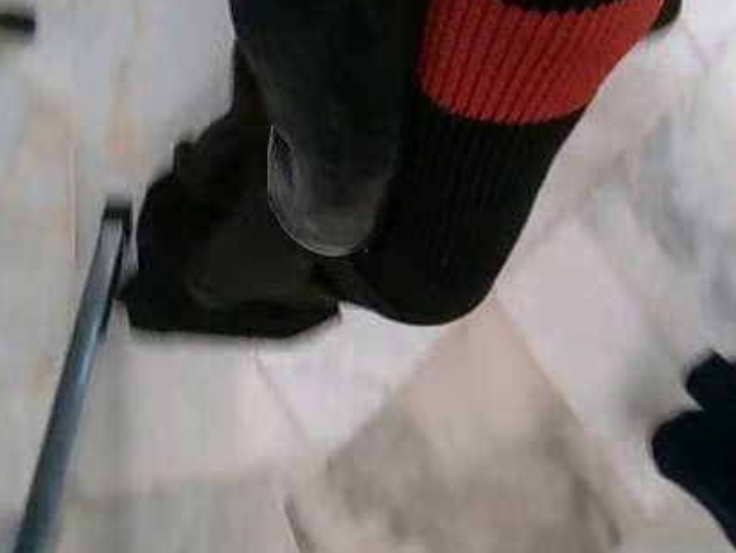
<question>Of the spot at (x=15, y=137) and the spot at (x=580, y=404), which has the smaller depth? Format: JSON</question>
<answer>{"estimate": "spot at (x=15, y=137)"}</answer>
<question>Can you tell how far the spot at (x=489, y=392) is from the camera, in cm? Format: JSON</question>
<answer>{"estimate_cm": 69.1}</answer>
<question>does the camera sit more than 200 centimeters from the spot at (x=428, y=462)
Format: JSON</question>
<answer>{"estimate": false}</answer>
